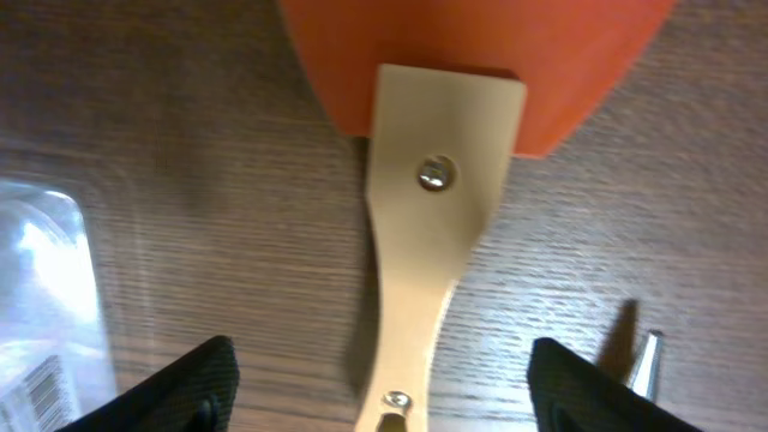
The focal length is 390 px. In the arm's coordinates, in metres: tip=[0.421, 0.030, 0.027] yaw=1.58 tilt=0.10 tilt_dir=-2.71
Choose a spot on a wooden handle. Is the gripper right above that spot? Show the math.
Wooden handle: pixel (447, 120)
Going straight down, the gripper lands at: (383, 309)
Gap right in the picture ≈ 0.015 m
Gap up in the picture ≈ 0.055 m
Picture right, in the arm's axes = (cos(yaw), sin(yaw)) = (cos(1.58), sin(1.58)) = (-0.009, 1.000)
Picture up, in the arm's axes = (-sin(yaw), cos(yaw)) = (-1.000, -0.009)
Move = gap right × picture right + gap up × picture up = 0.015 × (-0.009, 1.000) + 0.055 × (-1.000, -0.009) = (-0.055, 0.015) m
New position = tip + move = (0.421, 0.030) + (-0.055, 0.015) = (0.366, 0.045) m
Distance to move = √((-0.055)² + 0.015²) = 0.057 m
Lined up (within 0.02 m)? 0.057 ≥ 0.02, so no
